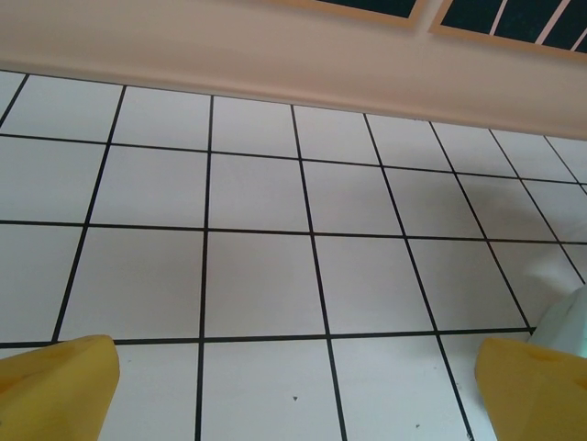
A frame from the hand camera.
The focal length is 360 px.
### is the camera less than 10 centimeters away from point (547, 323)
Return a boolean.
False

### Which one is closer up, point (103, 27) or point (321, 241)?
point (321, 241)

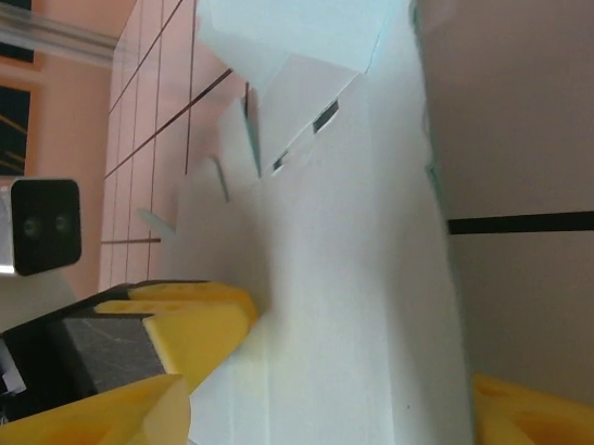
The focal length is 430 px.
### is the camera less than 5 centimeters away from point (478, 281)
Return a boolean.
False

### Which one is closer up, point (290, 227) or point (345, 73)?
point (345, 73)

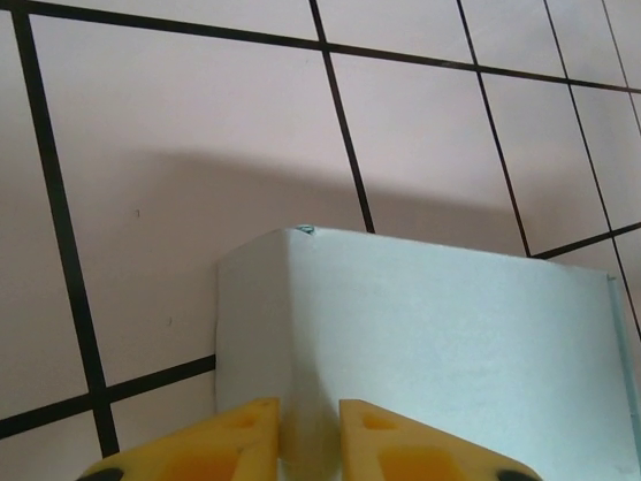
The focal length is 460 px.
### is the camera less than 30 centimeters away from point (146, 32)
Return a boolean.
True

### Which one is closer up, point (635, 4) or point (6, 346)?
point (6, 346)

